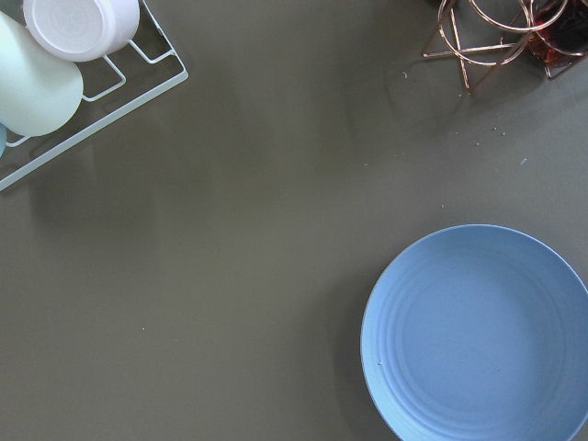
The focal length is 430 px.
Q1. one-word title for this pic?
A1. Kitchen

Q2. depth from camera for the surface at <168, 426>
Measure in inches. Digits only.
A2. 15.8

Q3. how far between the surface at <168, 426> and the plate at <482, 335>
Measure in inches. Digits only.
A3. 12.4

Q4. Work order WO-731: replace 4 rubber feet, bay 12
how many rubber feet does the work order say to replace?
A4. The work order says to replace 4 rubber feet.

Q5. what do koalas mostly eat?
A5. Koalas mostly eat eucalyptus leaves.

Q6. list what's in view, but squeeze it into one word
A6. Dishware

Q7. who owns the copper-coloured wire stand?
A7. I can't tell from the photo who owns the wire stand.

